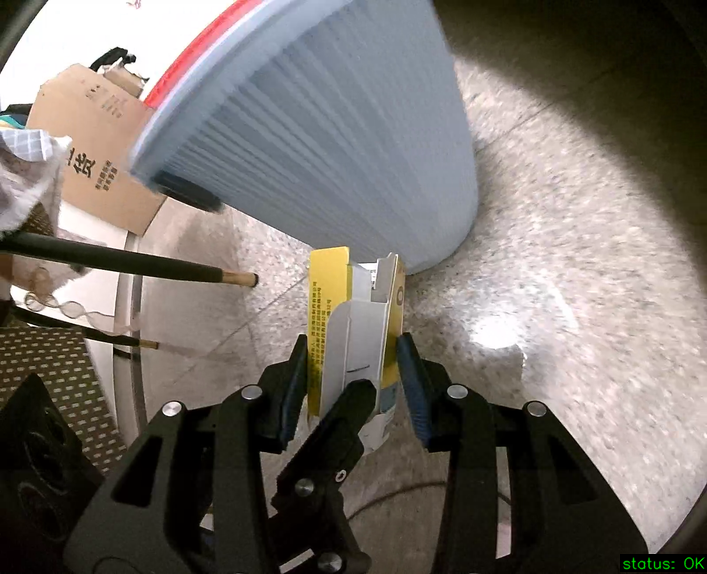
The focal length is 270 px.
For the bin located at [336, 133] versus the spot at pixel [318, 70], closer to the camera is the spot at pixel [318, 70].
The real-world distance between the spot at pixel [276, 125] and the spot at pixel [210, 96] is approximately 29 mm.
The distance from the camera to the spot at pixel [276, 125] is 89 mm.
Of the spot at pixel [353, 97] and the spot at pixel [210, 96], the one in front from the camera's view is the spot at pixel [210, 96].
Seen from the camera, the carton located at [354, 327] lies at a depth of 108 mm.
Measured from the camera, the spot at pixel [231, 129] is 82 mm away.
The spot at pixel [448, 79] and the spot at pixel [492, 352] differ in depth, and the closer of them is the spot at pixel [448, 79].
